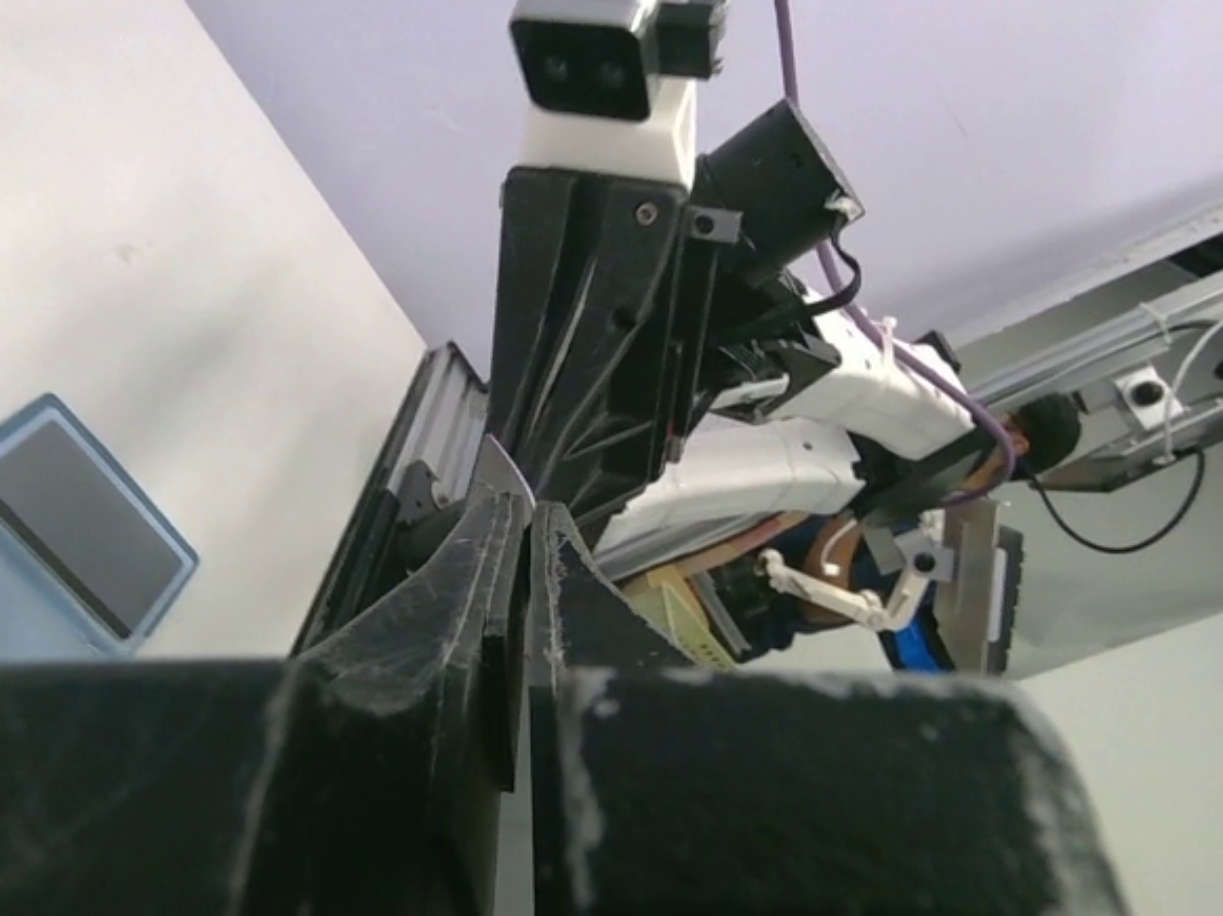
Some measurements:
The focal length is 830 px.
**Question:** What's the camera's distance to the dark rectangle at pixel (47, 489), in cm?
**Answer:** Roughly 33.1 cm from the viewpoint.

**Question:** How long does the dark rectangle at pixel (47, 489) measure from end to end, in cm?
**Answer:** Looks like 8.4 cm.

